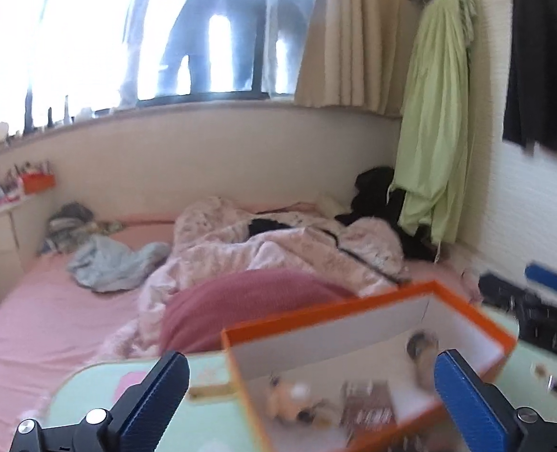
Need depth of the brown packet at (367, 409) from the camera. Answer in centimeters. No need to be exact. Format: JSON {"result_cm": 19}
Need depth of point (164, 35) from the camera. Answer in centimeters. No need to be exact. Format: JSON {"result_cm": 125}
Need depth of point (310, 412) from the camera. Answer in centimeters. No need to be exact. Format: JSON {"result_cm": 20}
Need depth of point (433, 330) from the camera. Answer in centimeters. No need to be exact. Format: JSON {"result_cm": 29}
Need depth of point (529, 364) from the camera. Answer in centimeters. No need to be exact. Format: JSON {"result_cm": 23}
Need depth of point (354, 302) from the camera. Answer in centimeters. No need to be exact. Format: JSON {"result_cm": 26}
